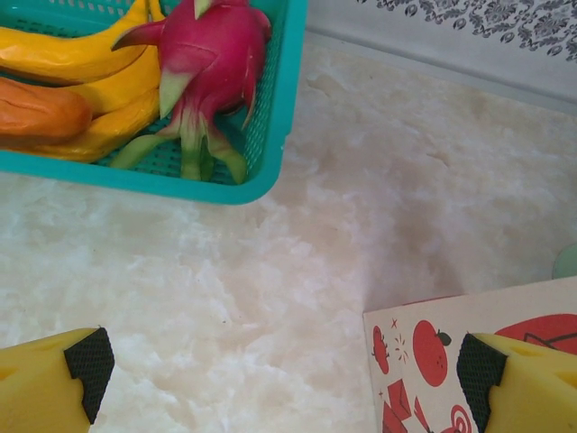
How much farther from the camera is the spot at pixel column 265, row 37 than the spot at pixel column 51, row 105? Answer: 62 millimeters
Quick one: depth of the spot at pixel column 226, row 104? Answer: 328 millimeters
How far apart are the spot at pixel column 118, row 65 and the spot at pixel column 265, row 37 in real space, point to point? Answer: 140 millimeters
